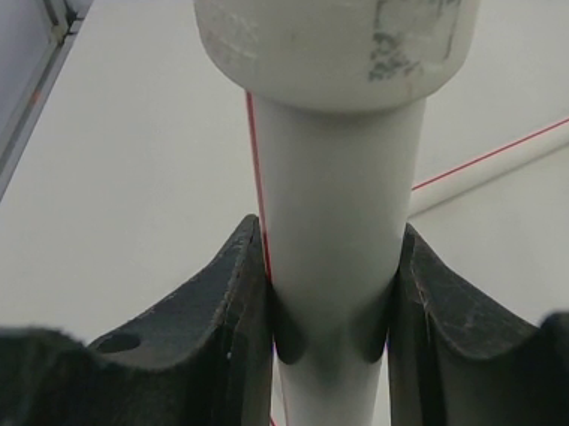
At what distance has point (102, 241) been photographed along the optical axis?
48.7 centimetres

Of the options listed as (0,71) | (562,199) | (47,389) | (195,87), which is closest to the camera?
(47,389)

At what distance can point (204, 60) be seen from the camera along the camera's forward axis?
2.044ft

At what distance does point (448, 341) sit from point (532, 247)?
0.42 metres

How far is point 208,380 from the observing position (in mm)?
65

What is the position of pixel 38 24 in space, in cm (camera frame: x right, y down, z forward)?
(-28.9, -22.3, 70.3)

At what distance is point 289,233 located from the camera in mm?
101

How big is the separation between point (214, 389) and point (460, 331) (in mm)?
33

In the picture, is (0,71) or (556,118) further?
(0,71)

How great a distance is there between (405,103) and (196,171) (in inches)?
18.17

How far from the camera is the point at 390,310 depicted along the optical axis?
0.10 meters

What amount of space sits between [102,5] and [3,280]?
1.223 feet

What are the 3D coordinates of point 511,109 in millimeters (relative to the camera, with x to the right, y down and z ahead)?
(221, -100, 549)

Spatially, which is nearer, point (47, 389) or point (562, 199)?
point (47, 389)

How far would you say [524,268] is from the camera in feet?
1.45

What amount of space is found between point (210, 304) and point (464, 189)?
435 millimetres

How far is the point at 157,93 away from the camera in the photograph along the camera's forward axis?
1.949ft

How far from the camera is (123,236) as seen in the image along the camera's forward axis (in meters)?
0.49

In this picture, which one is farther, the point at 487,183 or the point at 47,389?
the point at 487,183

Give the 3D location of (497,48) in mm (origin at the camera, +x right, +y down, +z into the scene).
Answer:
(233, -179, 610)

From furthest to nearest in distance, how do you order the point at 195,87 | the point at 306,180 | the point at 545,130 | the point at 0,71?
the point at 0,71 → the point at 195,87 → the point at 545,130 → the point at 306,180

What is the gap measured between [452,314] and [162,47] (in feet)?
2.00

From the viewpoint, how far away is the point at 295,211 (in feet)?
0.31
